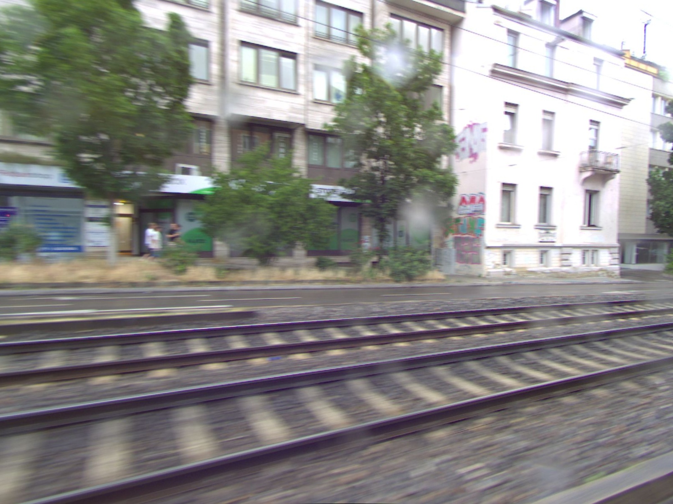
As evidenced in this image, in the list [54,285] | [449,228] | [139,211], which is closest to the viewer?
[54,285]

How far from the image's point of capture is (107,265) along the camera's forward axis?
1352 centimetres

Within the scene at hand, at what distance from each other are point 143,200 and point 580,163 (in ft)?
81.9

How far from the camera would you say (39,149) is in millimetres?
16341

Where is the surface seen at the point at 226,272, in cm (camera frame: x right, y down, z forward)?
(-393, 69, 1489)

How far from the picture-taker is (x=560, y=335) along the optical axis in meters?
7.21

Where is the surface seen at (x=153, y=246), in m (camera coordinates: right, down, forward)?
(-7.41, -0.22, 17.08)

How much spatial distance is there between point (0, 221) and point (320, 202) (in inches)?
411

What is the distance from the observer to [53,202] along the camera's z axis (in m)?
17.3

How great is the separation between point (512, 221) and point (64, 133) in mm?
21248

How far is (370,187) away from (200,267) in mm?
7967

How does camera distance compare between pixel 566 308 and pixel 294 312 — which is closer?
pixel 294 312

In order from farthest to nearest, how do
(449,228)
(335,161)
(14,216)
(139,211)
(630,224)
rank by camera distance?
(630,224), (449,228), (335,161), (139,211), (14,216)

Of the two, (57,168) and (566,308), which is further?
(57,168)

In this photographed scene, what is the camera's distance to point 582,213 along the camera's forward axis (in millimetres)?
26431

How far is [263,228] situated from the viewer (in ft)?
50.2

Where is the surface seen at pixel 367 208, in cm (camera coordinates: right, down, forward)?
(145, -192, 1914)

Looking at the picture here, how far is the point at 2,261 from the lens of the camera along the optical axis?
12327 millimetres

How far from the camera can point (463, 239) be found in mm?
23687

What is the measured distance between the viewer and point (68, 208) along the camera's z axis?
17578 millimetres

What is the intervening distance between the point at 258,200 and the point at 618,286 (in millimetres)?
14084

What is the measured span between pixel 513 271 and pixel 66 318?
68.8ft

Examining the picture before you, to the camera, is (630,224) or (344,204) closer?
(344,204)
